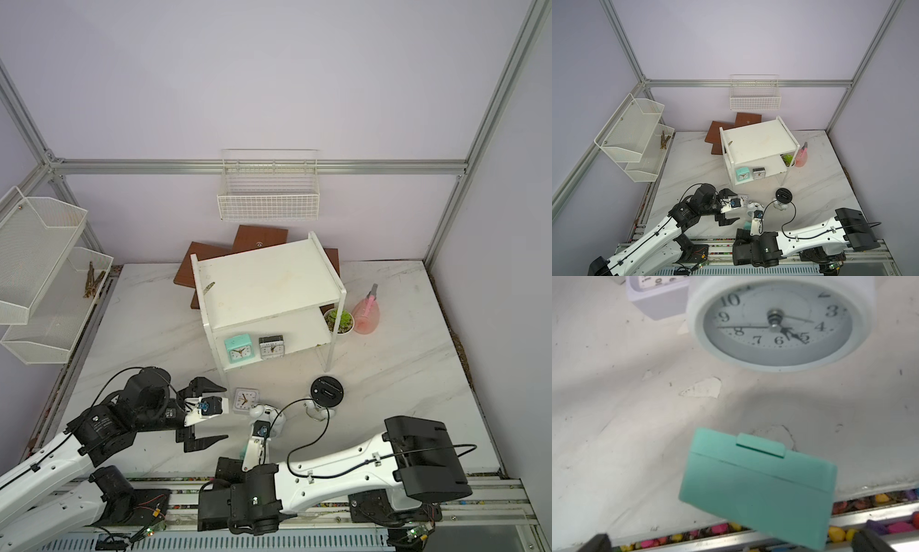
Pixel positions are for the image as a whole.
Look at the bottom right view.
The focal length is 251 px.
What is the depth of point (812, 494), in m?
0.103
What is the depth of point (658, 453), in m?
0.197
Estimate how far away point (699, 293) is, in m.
0.096
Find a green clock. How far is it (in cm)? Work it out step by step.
Position in the image: (758, 490)
Edge pixels: (687, 460), (832, 508)
Apparent size = √((832 − 687)² + (508 − 460)²) = 153 px
True size ≈ 6.5 cm
Distance from the camera = focal length × true size / apparent size = 251 × 6.5 / 153 = 10.7 cm
